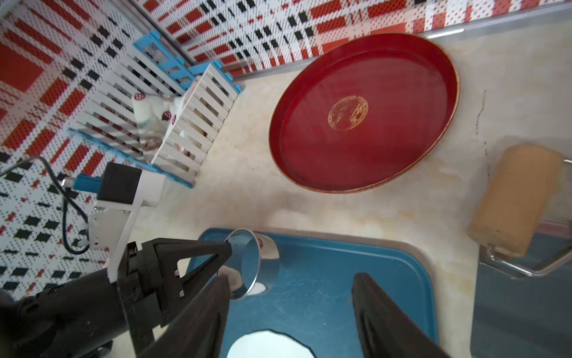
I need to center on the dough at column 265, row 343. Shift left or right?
left

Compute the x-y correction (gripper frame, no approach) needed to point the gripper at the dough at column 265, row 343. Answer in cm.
left: 3.1; down: 21.5

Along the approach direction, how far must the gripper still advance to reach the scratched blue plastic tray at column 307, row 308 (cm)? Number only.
9.8

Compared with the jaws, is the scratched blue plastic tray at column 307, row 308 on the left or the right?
right

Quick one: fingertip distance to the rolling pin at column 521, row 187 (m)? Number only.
0.237

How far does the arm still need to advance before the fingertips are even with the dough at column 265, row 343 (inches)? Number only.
3.2

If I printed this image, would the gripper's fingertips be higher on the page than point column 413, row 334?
yes

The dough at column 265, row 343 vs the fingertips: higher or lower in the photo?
lower

